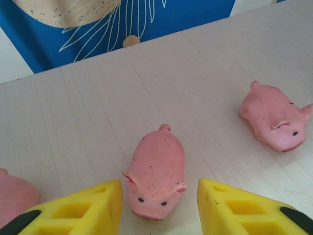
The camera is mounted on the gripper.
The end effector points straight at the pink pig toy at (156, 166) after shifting 0.1 inches left and 0.3 inches up.
